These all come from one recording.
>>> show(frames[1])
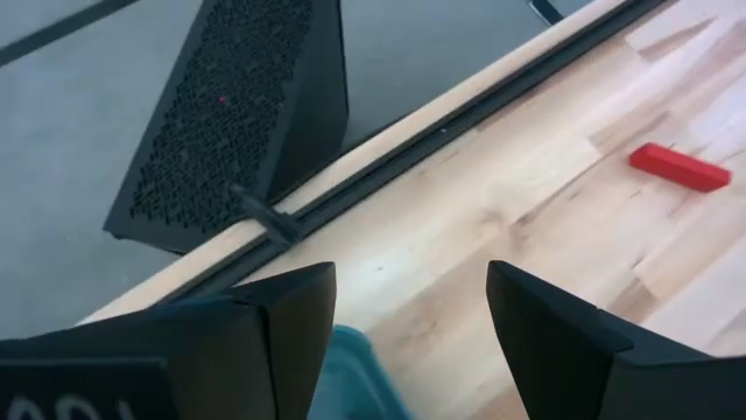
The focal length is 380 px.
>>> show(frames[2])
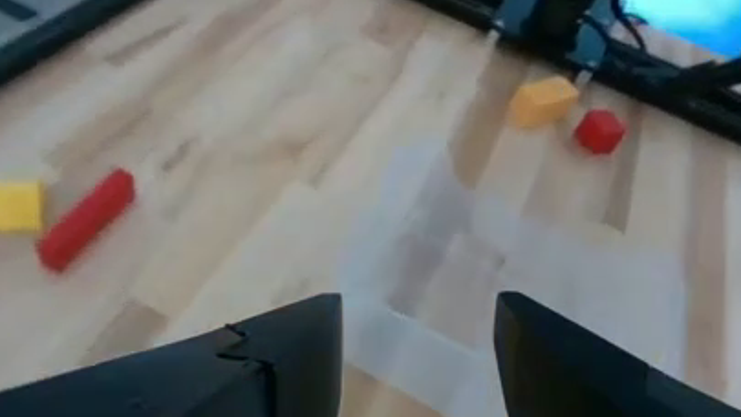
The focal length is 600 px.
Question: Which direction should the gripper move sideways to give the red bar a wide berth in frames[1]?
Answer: left

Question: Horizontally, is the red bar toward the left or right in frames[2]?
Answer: left

